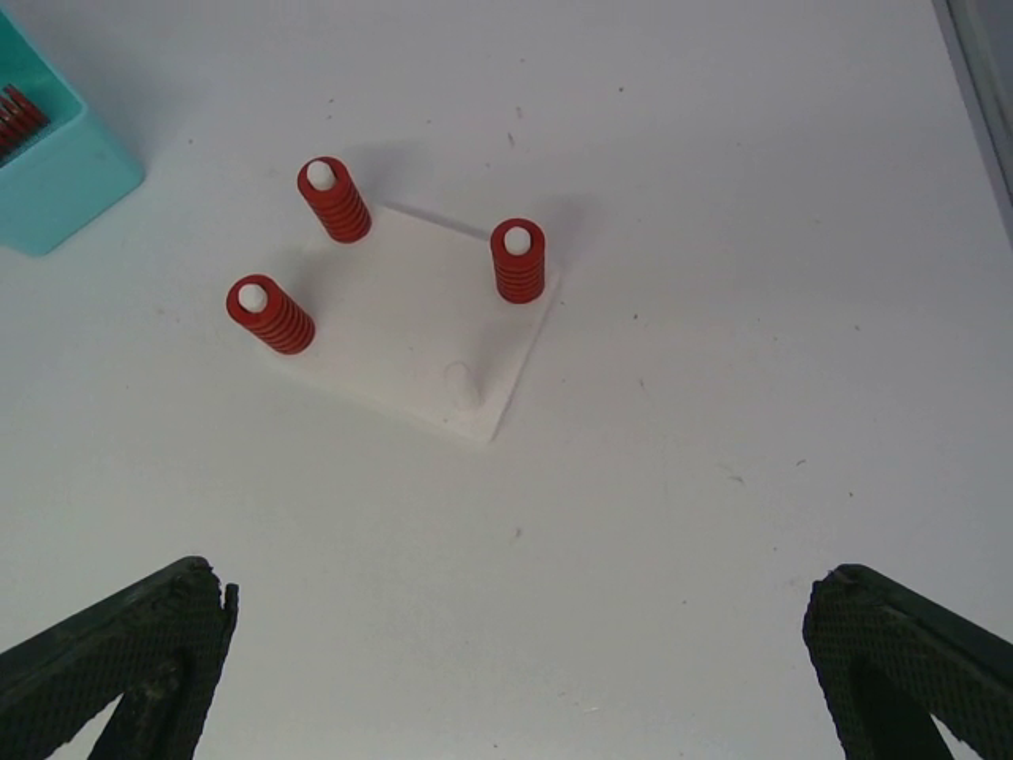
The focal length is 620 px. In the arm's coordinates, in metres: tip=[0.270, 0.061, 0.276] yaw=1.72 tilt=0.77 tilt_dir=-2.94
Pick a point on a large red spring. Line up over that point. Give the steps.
Large red spring: at (328, 189)
Spot straight below the gripper: (535, 587)
Error right in the image ≈ -0.115 m
Error up in the image ≈ 0.218 m
Image right, in the arm's axes = (cos(yaw), sin(yaw)) = (cos(1.72), sin(1.72)) = (-0.149, 0.989)
Image up, in the arm's axes = (-sin(yaw), cos(yaw)) = (-0.989, -0.149)
Move = error right × image right + error up × image up = -0.115 × (-0.149, 0.989) + 0.218 × (-0.989, -0.149) = (-0.198, -0.146) m
Target = tip + move = (0.270, 0.061) + (-0.198, -0.146) = (0.072, -0.085) m
Length of the move = √((-0.198)² + (-0.146)²) = 0.246 m
Already lined up (within 0.02 m)? 0.246 ≥ 0.02, so no
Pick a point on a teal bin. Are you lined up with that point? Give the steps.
Teal bin: at (65, 173)
Spot straight below the gripper: (535, 587)
Error right in the image ≈ -0.289 m
Error up in the image ≈ 0.246 m
Image right, in the arm's axes = (cos(yaw), sin(yaw)) = (cos(1.72), sin(1.72)) = (-0.149, 0.989)
Image up, in the arm's axes = (-sin(yaw), cos(yaw)) = (-0.989, -0.149)
Move = error right × image right + error up × image up = -0.289 × (-0.149, 0.989) + 0.246 × (-0.989, -0.149) = (-0.200, -0.322) m
Target = tip + move = (0.270, 0.061) + (-0.200, -0.322) = (0.070, -0.261) m
Length of the move = √((-0.200)² + (-0.322)²) = 0.379 m
Lined up (within 0.02 m)? 0.379 ≥ 0.02, so no
